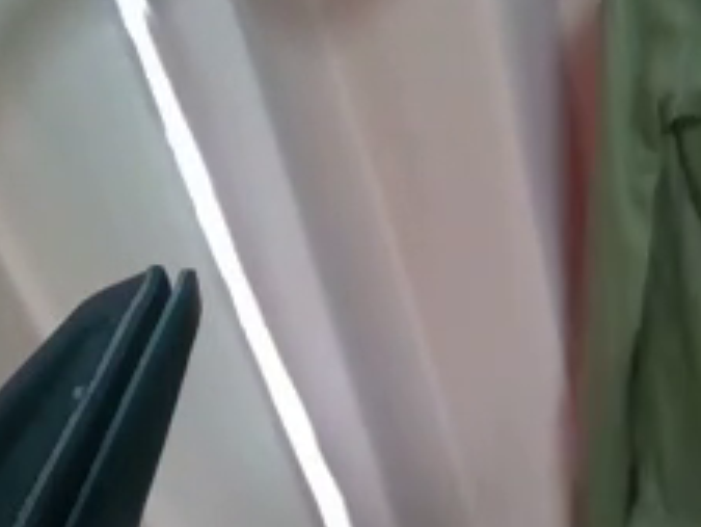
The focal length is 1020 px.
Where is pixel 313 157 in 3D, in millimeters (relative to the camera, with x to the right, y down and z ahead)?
(-22, -60, 598)

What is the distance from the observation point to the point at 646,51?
58.0 cm

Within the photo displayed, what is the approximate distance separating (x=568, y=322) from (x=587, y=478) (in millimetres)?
147

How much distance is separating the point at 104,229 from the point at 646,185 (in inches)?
12.74

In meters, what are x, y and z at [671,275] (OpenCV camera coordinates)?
(0.214, 0.009, 0.662)

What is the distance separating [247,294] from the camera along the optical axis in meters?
0.61

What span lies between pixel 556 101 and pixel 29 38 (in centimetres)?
30.0

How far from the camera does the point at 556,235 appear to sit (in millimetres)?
657

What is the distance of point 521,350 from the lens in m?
0.71

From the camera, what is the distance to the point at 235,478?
2.299 ft

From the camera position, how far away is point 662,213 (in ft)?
2.08

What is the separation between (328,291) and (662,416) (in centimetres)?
30.8

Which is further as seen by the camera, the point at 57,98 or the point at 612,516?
the point at 612,516

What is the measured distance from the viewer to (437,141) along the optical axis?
24.72 inches

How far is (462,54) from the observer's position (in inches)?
23.16

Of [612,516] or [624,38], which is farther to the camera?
[612,516]

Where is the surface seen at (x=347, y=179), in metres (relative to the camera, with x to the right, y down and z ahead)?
(-0.002, -0.051, 0.644)

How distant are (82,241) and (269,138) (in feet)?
0.45

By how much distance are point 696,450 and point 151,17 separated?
0.51 metres

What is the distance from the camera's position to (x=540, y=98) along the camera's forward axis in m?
0.61
